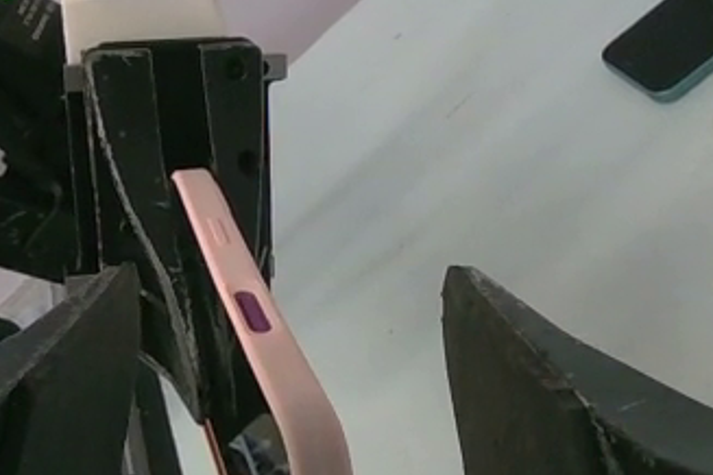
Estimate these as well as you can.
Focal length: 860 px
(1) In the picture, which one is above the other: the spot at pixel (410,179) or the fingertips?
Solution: the spot at pixel (410,179)
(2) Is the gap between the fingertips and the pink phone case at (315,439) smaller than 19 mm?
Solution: no
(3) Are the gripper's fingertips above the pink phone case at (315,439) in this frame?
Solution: yes
